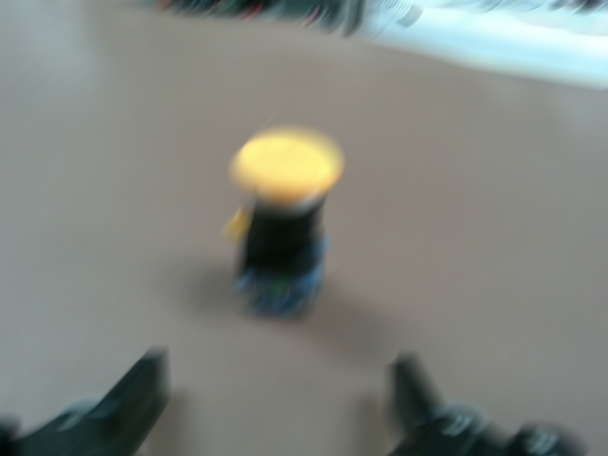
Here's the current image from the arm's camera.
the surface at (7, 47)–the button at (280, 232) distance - 18 inches
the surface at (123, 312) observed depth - 7 inches
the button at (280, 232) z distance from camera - 6 inches
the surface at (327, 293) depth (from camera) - 8 inches
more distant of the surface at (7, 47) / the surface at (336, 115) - the surface at (7, 47)
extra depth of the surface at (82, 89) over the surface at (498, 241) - 4 inches
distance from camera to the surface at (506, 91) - 17 inches
